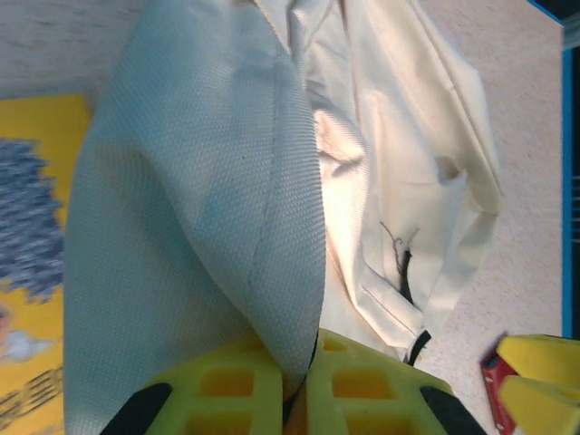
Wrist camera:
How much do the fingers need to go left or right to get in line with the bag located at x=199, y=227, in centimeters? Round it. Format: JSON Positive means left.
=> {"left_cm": 2}
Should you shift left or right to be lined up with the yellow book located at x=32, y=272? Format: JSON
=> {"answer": "left"}
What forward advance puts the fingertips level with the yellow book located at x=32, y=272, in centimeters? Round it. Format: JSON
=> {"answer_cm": 8}
